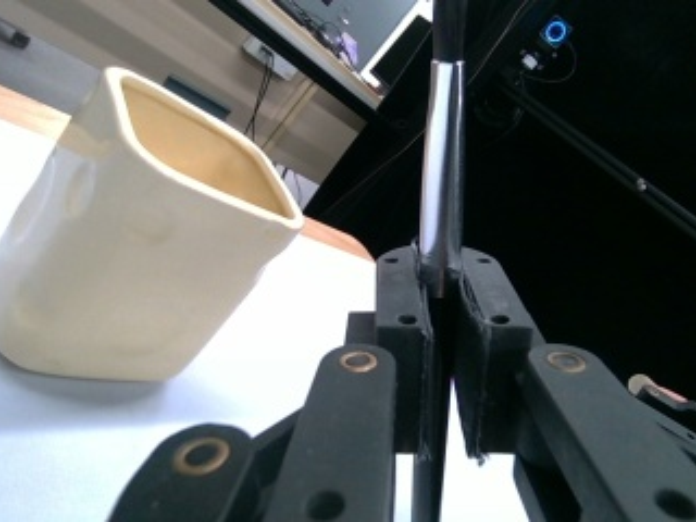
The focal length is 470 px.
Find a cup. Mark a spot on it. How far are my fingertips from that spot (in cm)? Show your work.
Where the fingertips would meet: pixel (426, 291), depth ≈ 11.4 cm
Cup: pixel (155, 220), depth ≈ 16.3 cm
Forward = object depth − fingertip depth = 16.3 − 11.4 = 4.9 cm
Right of the fingertips ≈ -9.0 cm
Down from the fingertips ≈ -2.1 cm
Straight-line distance = √(forward² + right² + down²) = √(4.9² + (-9.0)² + (-2.1)²) = 10.5 cm
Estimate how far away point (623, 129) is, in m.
1.251
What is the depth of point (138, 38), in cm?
122.6
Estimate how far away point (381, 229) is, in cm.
165.4
